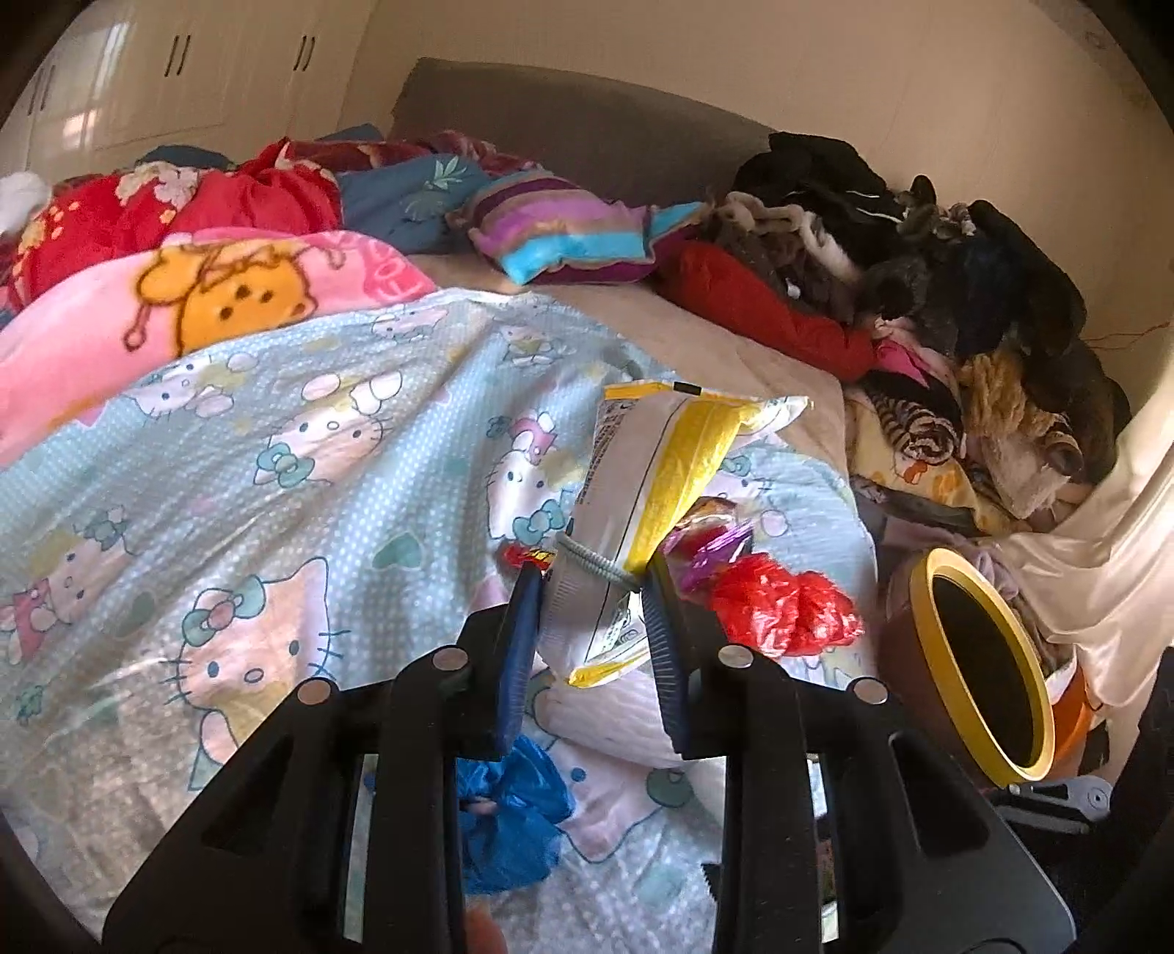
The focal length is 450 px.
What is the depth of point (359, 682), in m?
0.168
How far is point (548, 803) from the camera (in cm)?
13.5
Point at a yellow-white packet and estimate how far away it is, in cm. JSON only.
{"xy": [662, 439], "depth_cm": 11.7}
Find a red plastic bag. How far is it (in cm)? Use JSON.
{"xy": [772, 610], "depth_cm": 21.3}
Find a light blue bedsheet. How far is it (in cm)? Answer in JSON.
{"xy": [307, 498], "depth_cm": 23.3}
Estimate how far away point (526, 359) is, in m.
0.435
